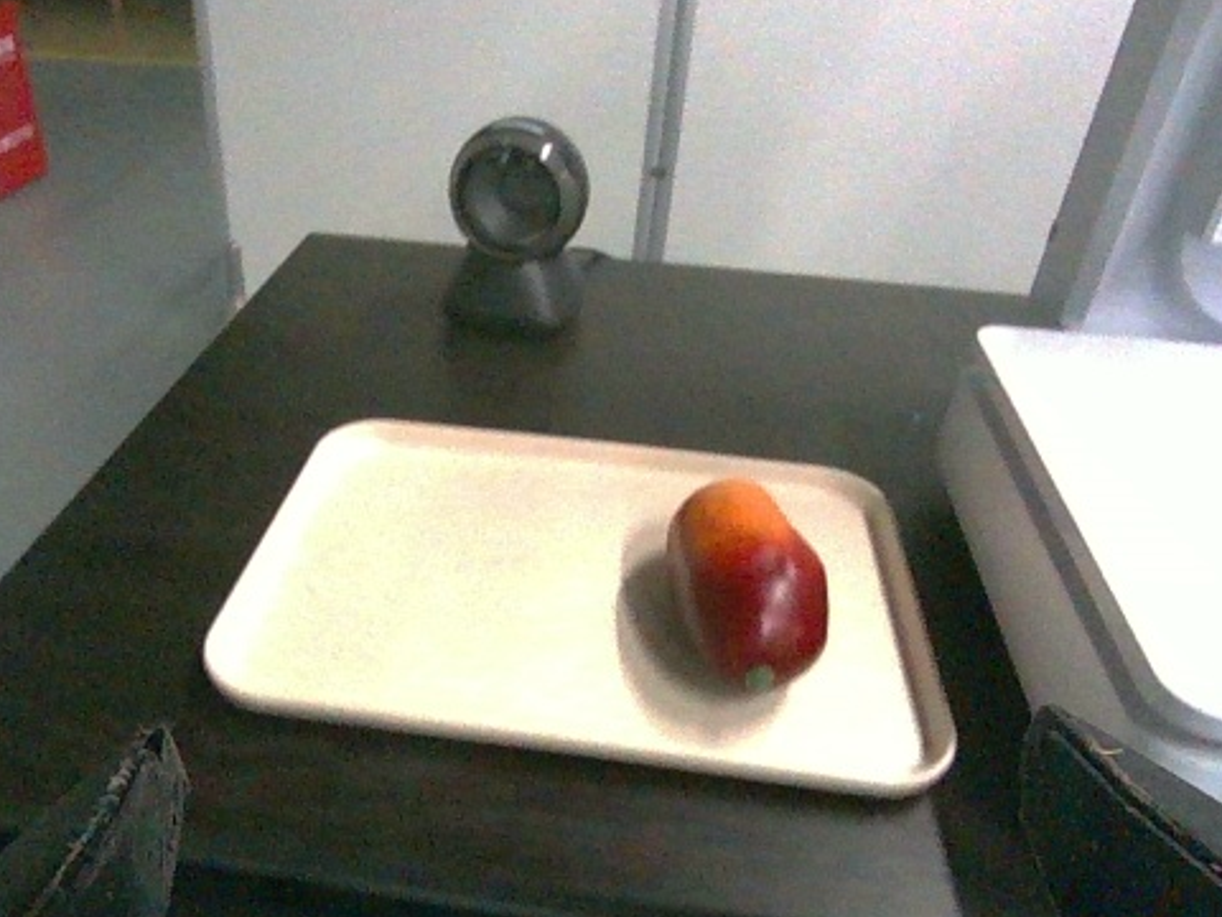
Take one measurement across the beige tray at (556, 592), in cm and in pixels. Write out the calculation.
Physical span ≈ 30.2 cm
Edges: (255, 552), (926, 642)
Span in the image = √((926 - 255)² + (642 - 552)²) = 677 px
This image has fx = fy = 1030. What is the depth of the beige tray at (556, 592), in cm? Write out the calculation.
Depth = focal length · physical span / span in the image = 1030 · 30.2 / 677 = 45.9 cm
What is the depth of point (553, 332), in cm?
70.2
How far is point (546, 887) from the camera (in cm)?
35.1
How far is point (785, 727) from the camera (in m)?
0.410
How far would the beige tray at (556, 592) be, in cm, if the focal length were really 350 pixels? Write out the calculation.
Depth = focal length · physical span / span in the image = 350 · 30.2 / 677 = 15.6 cm
